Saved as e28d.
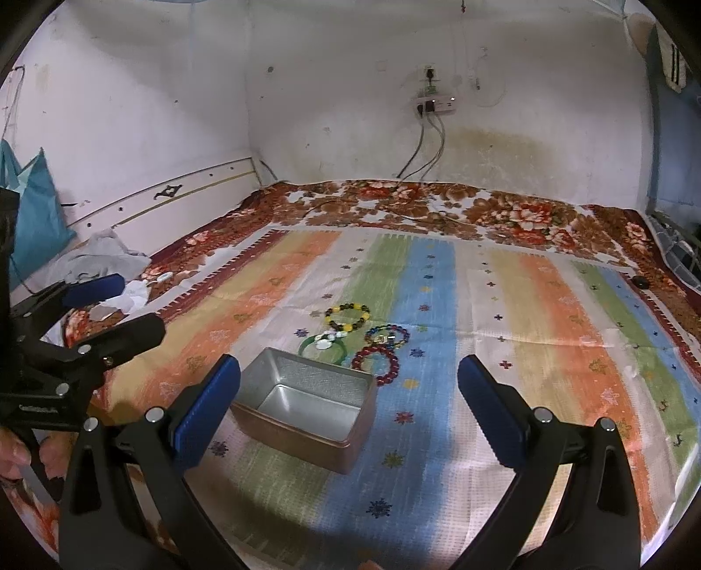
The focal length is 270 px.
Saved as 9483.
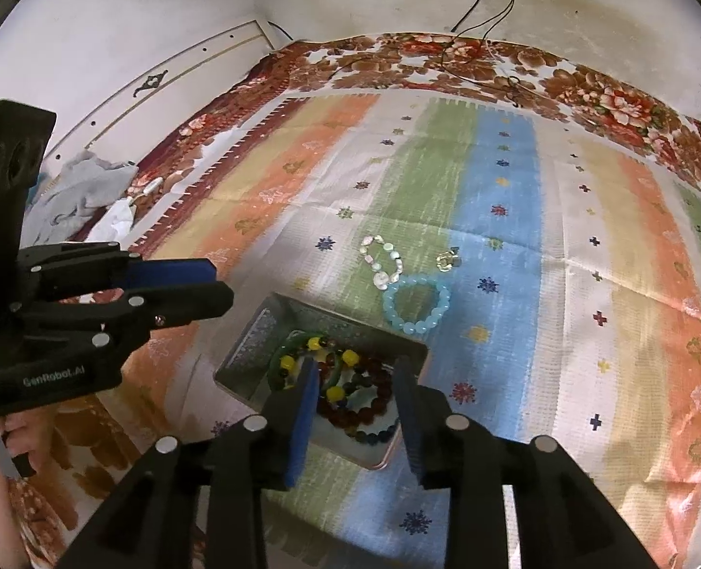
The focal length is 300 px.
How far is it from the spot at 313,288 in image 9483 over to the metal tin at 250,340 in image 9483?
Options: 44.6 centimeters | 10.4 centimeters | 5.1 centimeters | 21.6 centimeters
10.4 centimeters

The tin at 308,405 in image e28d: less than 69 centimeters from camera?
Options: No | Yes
Yes

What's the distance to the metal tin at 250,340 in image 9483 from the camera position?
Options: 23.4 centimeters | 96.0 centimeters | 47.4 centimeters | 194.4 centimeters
23.4 centimeters

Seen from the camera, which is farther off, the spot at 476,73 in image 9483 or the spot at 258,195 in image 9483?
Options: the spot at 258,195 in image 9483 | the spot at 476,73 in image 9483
the spot at 476,73 in image 9483

